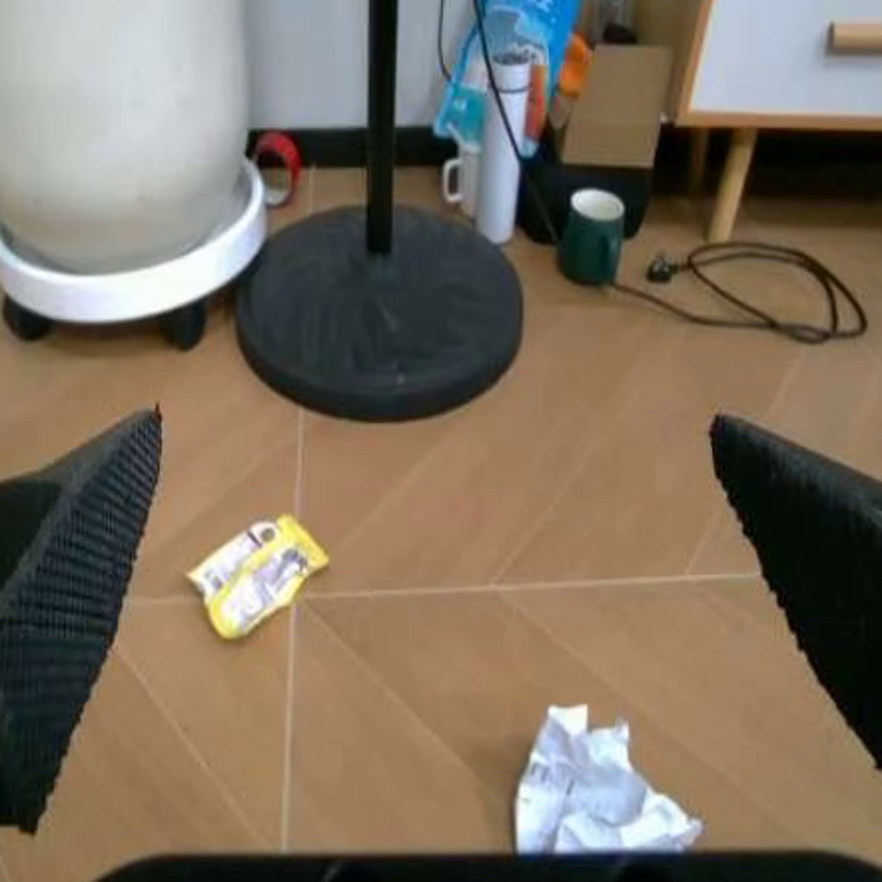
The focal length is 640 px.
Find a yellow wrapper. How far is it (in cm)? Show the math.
Pixel: (250, 579)
Endpoints: (232, 539), (281, 607)
Apparent size = √((281 − 232)² + (607 − 539)²) = 84 px
Real size ≈ 8.4 cm
Depth = focal length × real size ÷ apparent size = 640 × 8.4 ÷ 84 = 64.0 cm
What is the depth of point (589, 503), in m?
0.730
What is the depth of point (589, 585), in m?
0.659
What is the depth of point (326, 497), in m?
0.735
